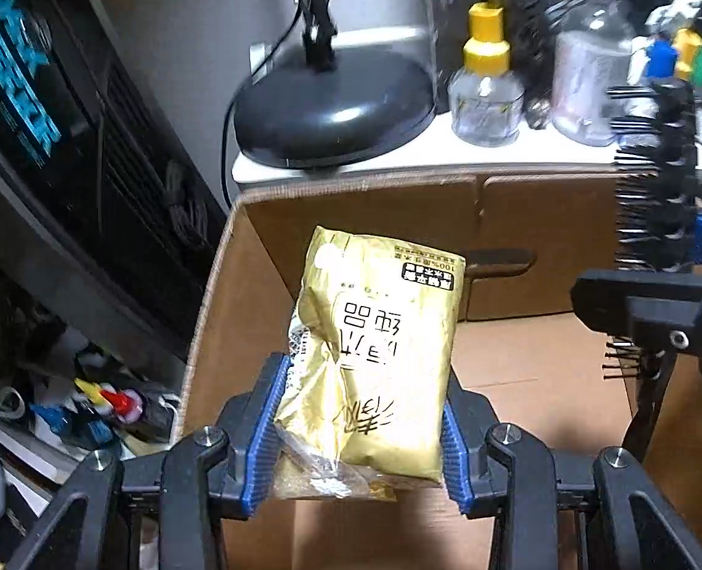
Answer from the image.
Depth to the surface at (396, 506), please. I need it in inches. 9.1in
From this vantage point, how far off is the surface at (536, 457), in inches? 2.7in
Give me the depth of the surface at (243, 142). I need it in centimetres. 24.5cm
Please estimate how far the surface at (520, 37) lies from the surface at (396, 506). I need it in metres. 0.314m
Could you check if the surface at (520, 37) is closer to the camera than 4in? no
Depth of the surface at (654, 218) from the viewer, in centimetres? 9.3cm
